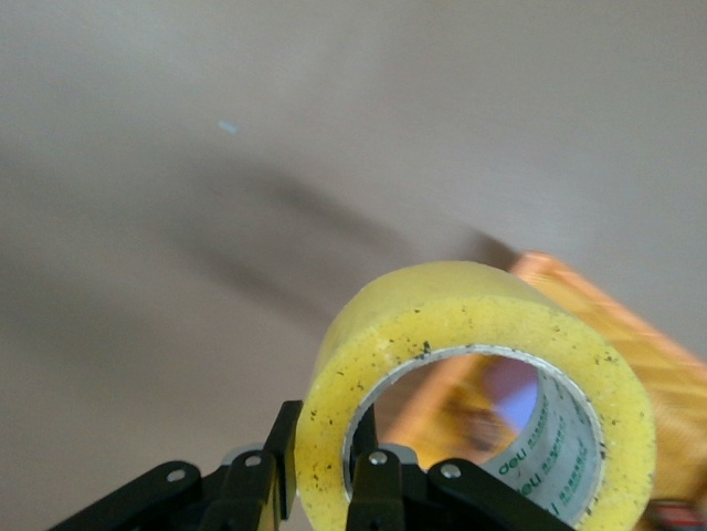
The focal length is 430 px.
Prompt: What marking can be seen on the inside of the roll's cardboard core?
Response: Green printed lettering runs around the pale inner core.

Prompt: Let me know the depth of the point at (196, 189). [mm]
Response: 396

Prompt: Depth estimate for the point at (265, 158), please. [mm]
Response: 388

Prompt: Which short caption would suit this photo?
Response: Gripper holding a tape roll

Prompt: the depth at the tape at (465, 344), in mm?
Response: 116

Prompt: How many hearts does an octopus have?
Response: Three

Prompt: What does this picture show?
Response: A black robotic gripper holds a yellowish roll of tape above a plain grey surface, with an orange-yellow woven-looking object behind it.

